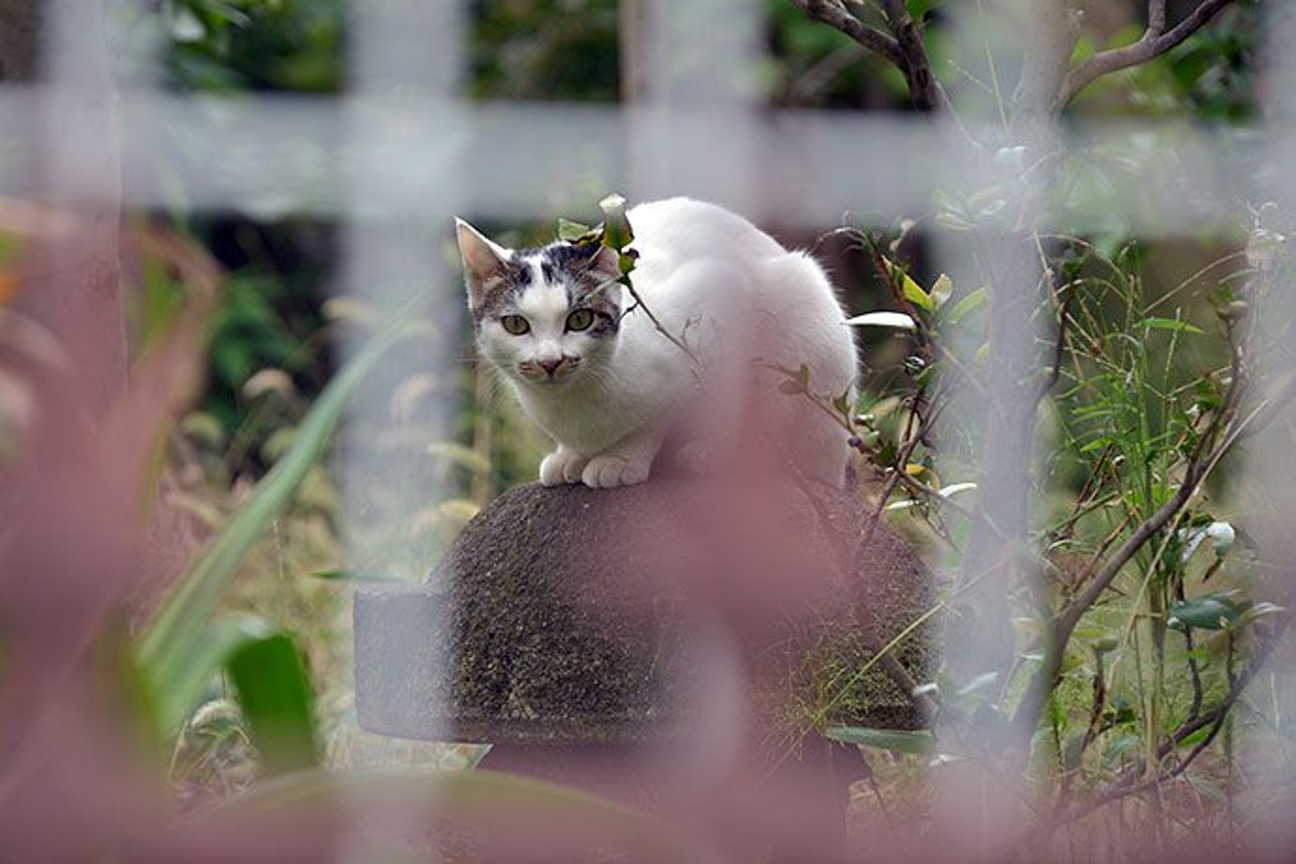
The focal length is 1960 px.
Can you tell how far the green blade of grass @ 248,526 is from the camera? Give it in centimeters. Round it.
That's 95 cm.
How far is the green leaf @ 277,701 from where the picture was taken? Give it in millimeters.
About 894 mm from the camera.
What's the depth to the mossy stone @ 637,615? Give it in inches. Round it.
I'd say 50 in.
